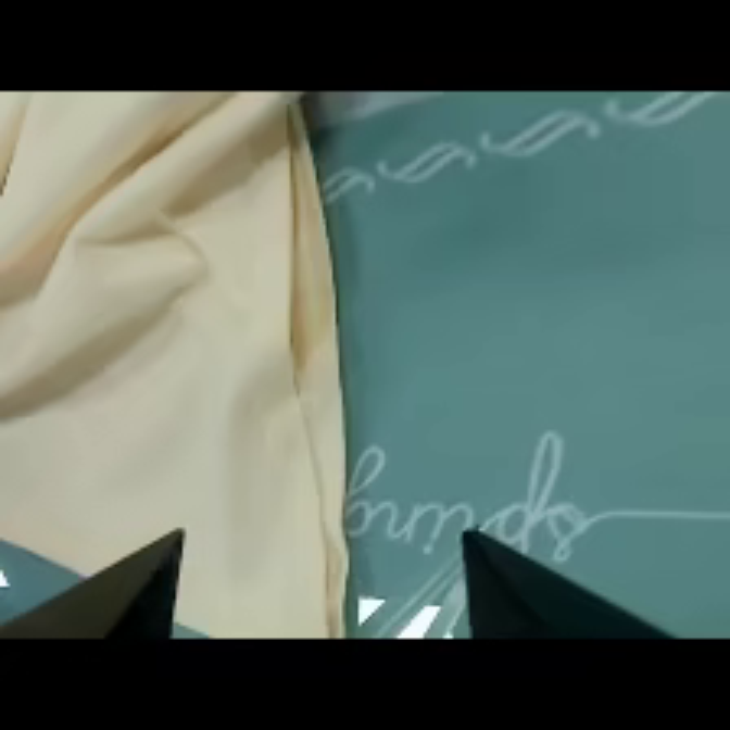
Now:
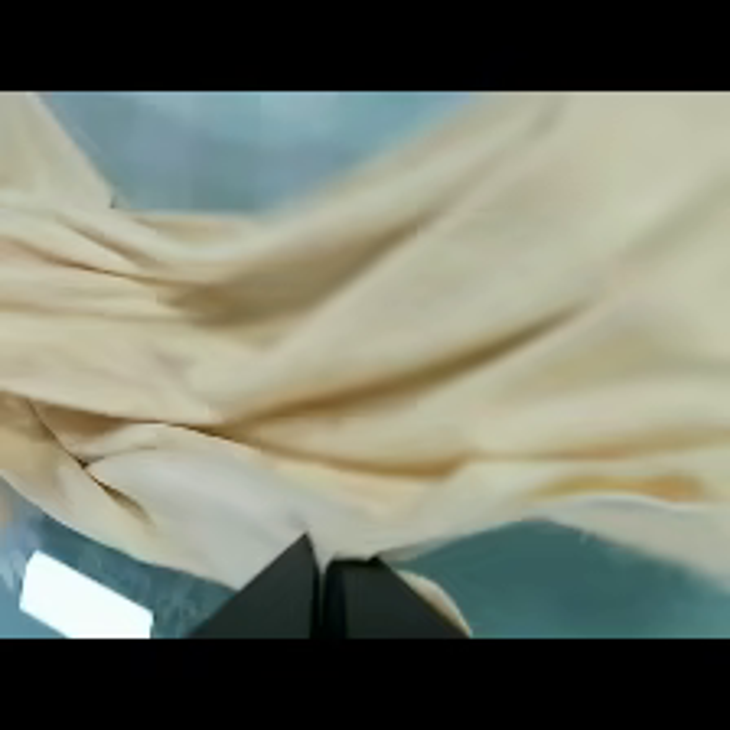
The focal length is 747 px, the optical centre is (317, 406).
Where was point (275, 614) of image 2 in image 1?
on the gripper
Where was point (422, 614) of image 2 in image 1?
on the gripper
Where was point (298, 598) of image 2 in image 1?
on the gripper
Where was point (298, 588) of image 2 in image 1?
on the gripper
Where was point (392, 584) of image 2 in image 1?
on the gripper
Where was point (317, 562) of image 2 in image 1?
on the gripper
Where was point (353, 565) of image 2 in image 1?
on the gripper
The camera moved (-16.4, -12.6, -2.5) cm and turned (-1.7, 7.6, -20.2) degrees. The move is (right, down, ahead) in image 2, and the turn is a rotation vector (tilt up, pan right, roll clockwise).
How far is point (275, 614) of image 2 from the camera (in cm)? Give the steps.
In image 1: it moves with the camera, so can't triangulate
Depth by eye ≈ 14.0 cm
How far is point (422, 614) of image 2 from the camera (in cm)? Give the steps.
In image 1: it moves with the camera, so can't triangulate
Depth by eye ≈ 14.1 cm
